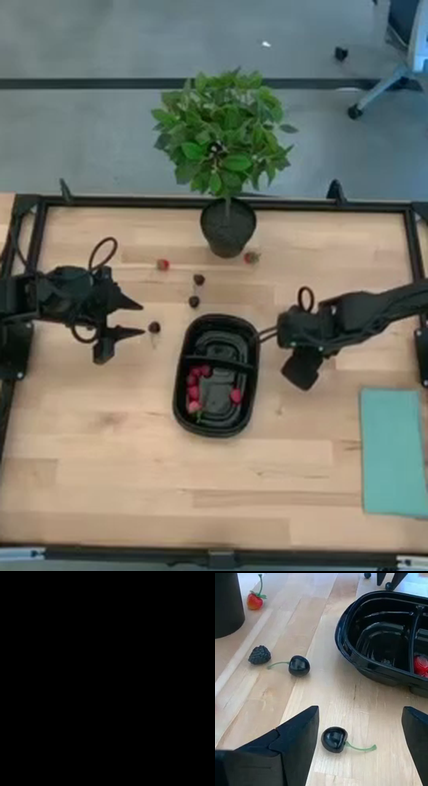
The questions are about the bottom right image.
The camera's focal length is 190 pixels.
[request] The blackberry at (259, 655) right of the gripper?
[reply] no
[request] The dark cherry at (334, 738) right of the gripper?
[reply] no
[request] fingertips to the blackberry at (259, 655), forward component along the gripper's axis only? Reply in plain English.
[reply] The blackberry at (259, 655): 0.138 metres.
